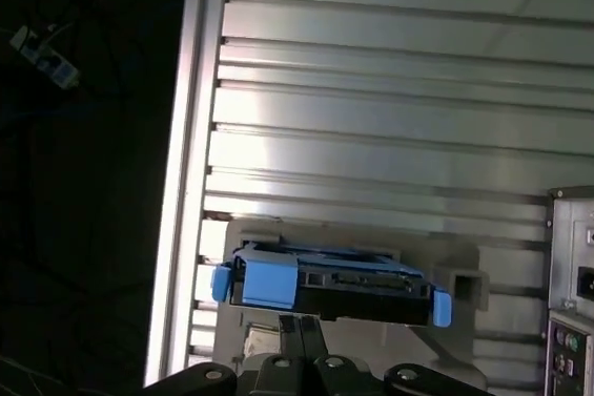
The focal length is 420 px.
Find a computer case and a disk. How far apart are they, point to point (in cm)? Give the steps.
Computer case: pixel (579, 322), depth: about 30.5 cm
Disk: pixel (356, 289), depth: about 20.9 cm
Offset in the image plane: about 19.3 cm
Depth offset = 30.5 - 20.9 = 9.6 cm
Total distance = sqrt(offset in the image plane^2 + depth offset^2) = sqrt(19.3^2 + 9.6^2) = 21.6 cm
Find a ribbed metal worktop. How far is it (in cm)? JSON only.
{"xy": [376, 129], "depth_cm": 36.6}
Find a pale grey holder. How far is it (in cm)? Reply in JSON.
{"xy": [457, 289], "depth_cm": 33.5}
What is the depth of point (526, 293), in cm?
35.0
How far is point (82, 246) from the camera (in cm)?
119.7
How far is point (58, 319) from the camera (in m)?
1.187
